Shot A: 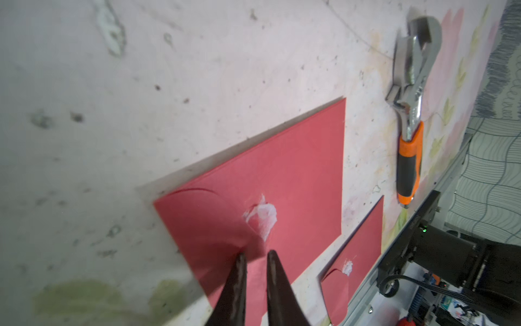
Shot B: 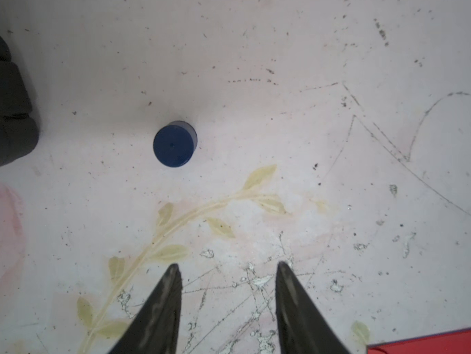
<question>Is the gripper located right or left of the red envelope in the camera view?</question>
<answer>left</answer>
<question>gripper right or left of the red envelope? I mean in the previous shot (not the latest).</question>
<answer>left</answer>
